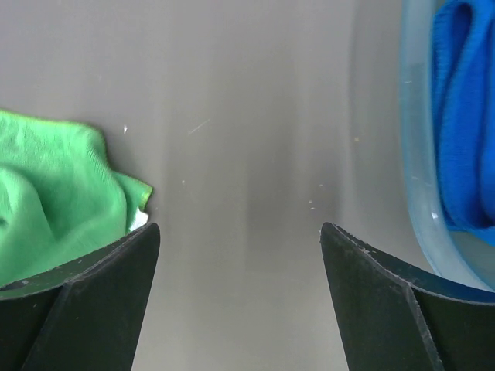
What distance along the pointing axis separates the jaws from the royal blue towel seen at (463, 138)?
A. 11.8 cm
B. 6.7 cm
B
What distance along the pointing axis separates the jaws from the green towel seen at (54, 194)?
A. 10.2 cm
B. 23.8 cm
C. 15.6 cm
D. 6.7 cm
A
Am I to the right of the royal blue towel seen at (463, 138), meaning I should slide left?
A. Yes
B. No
B
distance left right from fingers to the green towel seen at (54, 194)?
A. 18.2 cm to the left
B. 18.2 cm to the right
A
